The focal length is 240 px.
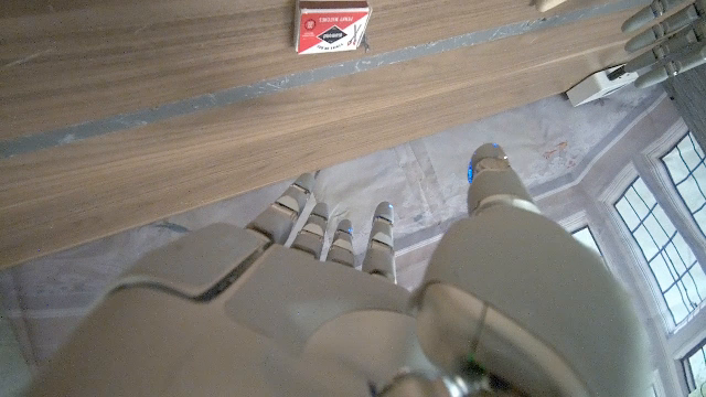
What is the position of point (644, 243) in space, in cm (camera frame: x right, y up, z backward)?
(70.2, -8.1, -59.9)

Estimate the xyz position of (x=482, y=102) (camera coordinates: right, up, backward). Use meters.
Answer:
(0.253, 0.196, -0.495)

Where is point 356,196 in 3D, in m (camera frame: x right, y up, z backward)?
(-0.001, 0.019, -0.498)

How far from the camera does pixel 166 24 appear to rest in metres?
0.155

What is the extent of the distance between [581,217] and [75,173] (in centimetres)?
88.5

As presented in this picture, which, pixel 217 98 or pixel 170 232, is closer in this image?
pixel 217 98

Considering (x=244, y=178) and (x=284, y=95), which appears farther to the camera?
(x=244, y=178)

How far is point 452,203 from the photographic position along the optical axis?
0.525m

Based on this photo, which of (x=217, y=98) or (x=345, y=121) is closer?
(x=217, y=98)

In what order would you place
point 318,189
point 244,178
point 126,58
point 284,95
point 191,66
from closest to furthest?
point 126,58 < point 191,66 < point 284,95 < point 244,178 < point 318,189

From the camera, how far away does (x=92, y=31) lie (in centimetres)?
14.4

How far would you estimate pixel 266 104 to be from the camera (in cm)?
25.6

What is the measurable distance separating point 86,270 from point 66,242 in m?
0.054

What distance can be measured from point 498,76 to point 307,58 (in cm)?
35.0

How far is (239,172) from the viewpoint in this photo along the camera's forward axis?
37.5 centimetres

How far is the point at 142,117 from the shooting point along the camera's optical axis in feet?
0.698

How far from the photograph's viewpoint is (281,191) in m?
0.474

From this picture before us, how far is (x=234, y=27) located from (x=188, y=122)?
11.1 cm

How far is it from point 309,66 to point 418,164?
1.169 feet

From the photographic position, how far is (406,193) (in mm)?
516

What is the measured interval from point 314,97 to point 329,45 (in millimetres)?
78

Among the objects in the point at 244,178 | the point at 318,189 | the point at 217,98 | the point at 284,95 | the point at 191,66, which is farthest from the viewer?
the point at 318,189

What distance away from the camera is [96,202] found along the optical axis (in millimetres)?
303
